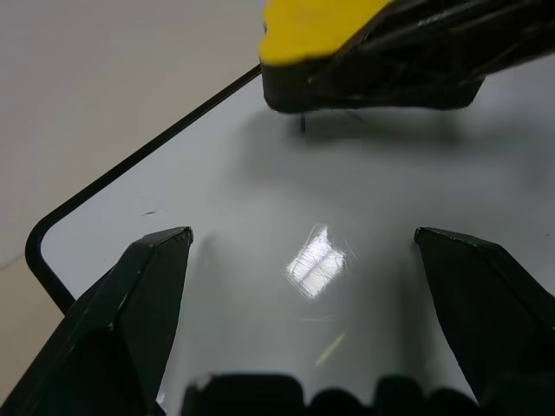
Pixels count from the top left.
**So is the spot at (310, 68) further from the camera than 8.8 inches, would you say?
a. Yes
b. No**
b

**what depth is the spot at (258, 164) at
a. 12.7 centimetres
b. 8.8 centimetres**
a

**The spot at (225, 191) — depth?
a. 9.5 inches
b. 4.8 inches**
b

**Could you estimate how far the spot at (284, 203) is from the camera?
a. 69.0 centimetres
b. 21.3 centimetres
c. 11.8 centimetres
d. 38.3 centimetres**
c

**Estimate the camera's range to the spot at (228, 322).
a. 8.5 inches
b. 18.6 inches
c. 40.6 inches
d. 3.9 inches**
d

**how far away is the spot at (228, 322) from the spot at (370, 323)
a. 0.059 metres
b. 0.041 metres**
b

